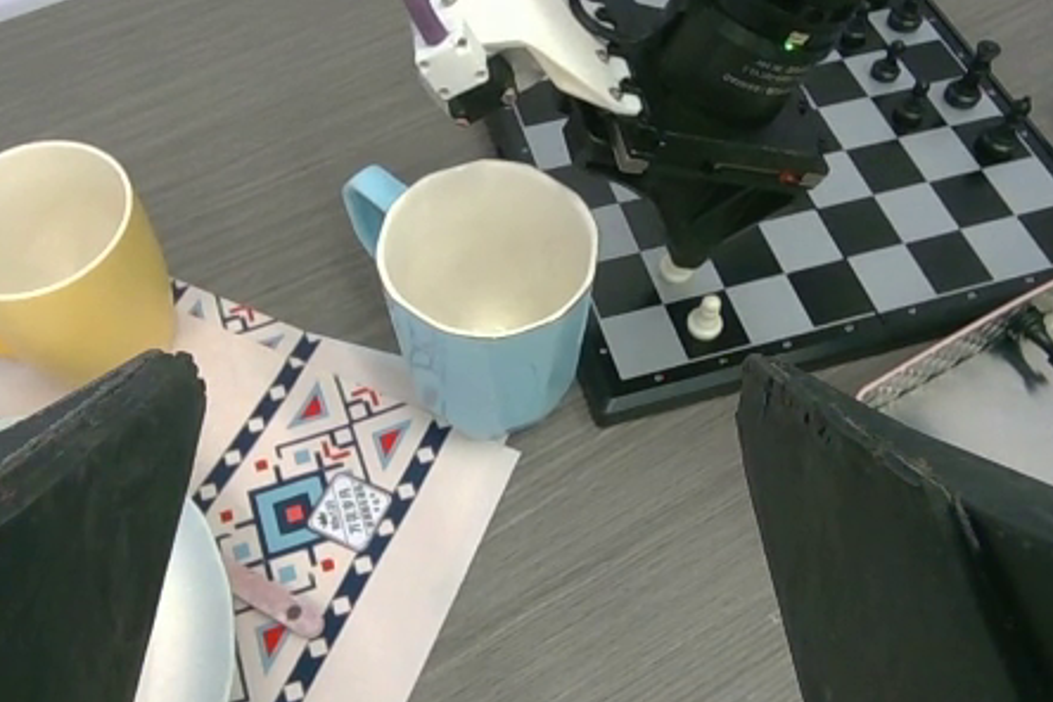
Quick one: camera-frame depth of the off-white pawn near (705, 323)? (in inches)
16.8in
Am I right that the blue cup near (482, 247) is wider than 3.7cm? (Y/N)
Y
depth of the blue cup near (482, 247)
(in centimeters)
40.3cm
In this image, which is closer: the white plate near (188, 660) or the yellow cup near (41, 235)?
the white plate
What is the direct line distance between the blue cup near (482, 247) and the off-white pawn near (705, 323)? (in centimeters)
11.0cm
